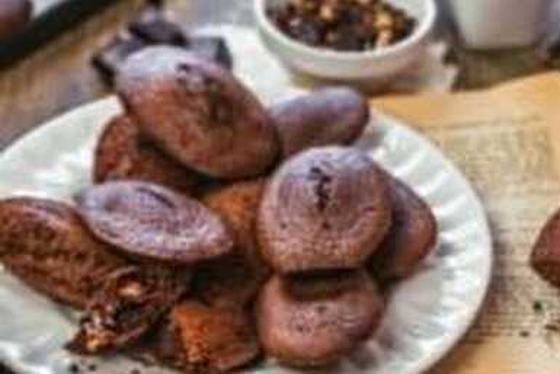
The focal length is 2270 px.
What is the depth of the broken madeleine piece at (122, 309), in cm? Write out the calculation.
Edge pixels: (163, 263), (82, 354)
Actual size ≈ 4.9 cm
Apparent size = √((163 − 82)² + (354 − 263)²) = 122 px
Depth = focal length × actual size / apparent size = 2270 × 4.9 / 122 = 91.2 cm
